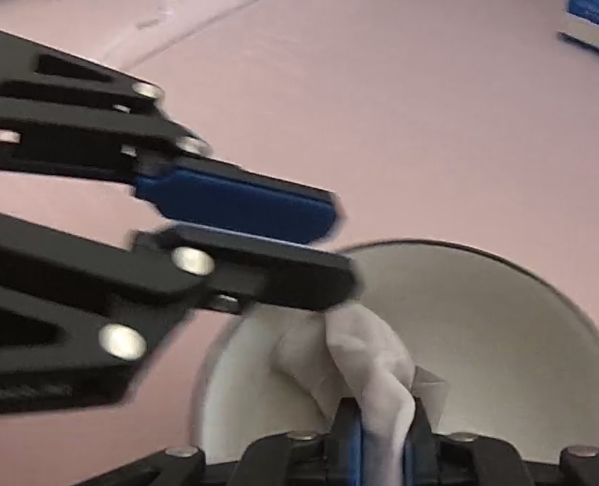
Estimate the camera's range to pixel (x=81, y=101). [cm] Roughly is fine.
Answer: About 15 cm.
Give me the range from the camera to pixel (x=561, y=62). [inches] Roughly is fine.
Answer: About 13 in.
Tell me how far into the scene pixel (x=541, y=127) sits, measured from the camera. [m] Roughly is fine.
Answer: About 0.28 m.
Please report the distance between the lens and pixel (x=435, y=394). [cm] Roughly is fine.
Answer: About 14 cm.
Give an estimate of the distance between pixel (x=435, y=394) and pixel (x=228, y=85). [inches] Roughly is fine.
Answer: About 10 in.
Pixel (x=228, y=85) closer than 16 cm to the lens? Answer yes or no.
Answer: No.
